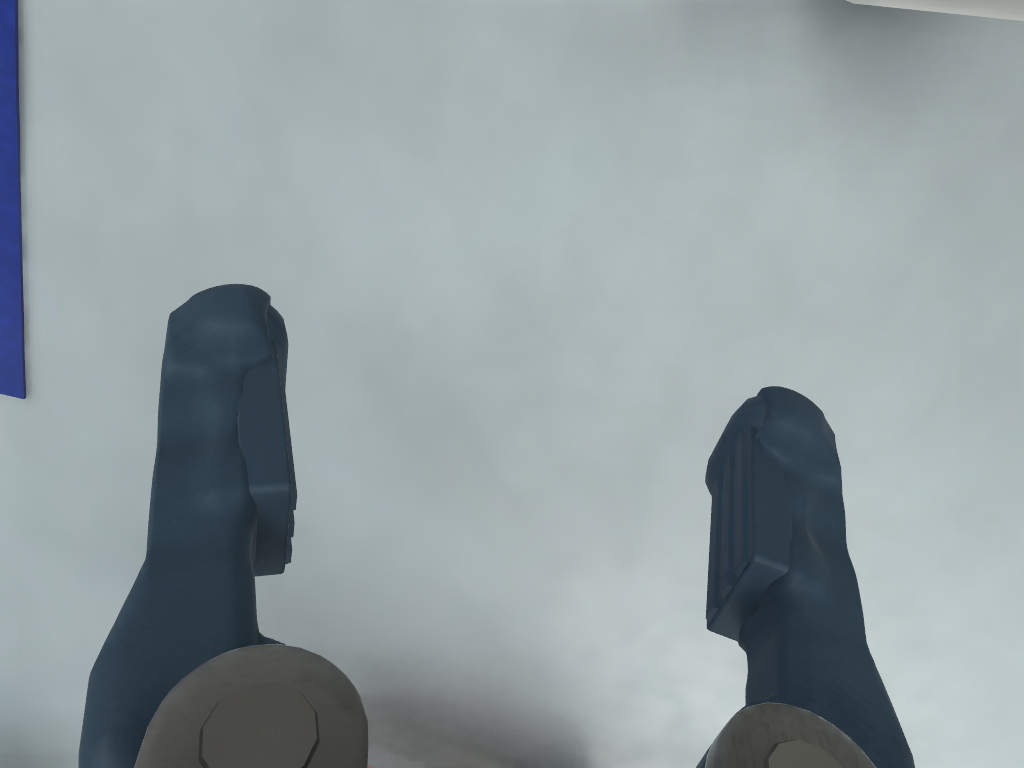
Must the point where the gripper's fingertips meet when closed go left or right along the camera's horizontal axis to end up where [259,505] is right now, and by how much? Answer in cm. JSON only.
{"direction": "left", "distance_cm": 2.9}

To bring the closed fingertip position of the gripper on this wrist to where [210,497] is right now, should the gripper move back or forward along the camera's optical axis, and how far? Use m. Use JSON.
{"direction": "back", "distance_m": 0.043}

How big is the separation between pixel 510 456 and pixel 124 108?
0.485 feet

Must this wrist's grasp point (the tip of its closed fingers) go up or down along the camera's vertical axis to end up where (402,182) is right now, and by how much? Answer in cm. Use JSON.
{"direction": "up", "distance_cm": 5.5}

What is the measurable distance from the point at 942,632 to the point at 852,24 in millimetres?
226

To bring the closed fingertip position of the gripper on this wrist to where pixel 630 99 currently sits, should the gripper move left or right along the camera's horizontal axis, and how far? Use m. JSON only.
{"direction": "right", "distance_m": 0.030}

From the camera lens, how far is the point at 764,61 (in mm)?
181

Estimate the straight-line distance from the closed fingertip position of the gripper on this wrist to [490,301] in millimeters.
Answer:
95

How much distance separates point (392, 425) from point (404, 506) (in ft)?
0.109

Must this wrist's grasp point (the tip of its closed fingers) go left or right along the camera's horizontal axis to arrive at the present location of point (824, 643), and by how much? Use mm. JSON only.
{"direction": "right", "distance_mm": 36}

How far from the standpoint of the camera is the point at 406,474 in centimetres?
24.6

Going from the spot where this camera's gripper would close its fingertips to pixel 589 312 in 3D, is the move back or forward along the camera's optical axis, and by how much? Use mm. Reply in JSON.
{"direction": "forward", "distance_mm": 93}

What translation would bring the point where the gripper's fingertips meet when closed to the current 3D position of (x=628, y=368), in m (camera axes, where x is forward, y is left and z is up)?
(0.102, -0.036, 0.006)

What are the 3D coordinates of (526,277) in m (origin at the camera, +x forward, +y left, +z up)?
(0.210, -0.004, 0.031)

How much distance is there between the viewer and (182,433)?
0.089 meters

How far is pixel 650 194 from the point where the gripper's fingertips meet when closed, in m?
0.099

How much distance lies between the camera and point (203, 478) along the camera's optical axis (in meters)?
0.082

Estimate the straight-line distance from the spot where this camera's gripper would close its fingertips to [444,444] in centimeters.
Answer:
12.0

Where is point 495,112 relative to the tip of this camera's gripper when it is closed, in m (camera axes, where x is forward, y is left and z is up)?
(0.065, 0.004, 0.071)

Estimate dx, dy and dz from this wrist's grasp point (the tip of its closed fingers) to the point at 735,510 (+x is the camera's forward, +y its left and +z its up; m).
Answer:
(-0.018, -0.032, -0.017)
